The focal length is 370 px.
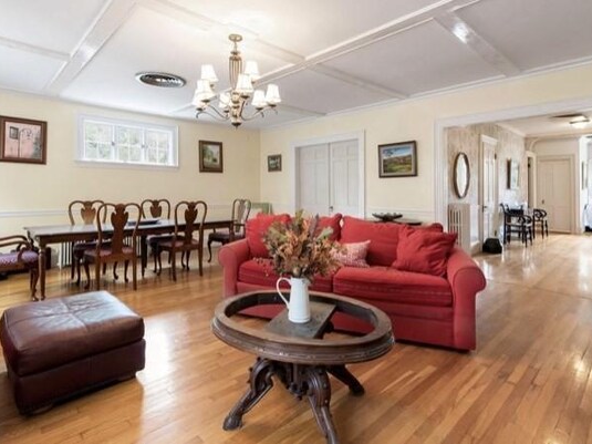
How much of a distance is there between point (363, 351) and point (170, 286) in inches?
136

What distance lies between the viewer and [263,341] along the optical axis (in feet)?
5.41

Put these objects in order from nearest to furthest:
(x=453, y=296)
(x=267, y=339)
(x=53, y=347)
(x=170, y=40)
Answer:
(x=267, y=339)
(x=53, y=347)
(x=453, y=296)
(x=170, y=40)

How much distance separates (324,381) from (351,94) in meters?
4.50

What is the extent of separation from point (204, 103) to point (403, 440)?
3034mm

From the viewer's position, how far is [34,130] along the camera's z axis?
549 cm

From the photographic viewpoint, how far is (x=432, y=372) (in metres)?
2.32

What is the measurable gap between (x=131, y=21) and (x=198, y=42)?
1.91 ft

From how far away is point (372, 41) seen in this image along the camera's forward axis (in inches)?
137

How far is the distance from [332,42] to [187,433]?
11.0 feet

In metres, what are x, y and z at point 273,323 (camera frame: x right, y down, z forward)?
(-0.11, 0.52, 1.90)

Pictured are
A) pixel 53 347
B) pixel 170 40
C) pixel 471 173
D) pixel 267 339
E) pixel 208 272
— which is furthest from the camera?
pixel 471 173

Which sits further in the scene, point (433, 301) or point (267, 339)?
point (433, 301)

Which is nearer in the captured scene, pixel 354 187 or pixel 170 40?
pixel 170 40

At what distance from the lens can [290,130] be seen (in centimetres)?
755

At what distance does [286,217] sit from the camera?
3.42m

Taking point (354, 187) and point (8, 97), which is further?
point (354, 187)

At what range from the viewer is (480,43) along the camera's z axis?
3.46m

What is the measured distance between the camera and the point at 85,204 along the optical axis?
5.43m

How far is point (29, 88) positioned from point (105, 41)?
238cm

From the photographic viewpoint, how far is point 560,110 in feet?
13.3

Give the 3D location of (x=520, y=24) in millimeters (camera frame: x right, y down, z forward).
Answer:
(1934, -1693, 3083)

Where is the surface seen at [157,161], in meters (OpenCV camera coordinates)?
(-2.49, -1.10, 6.86)
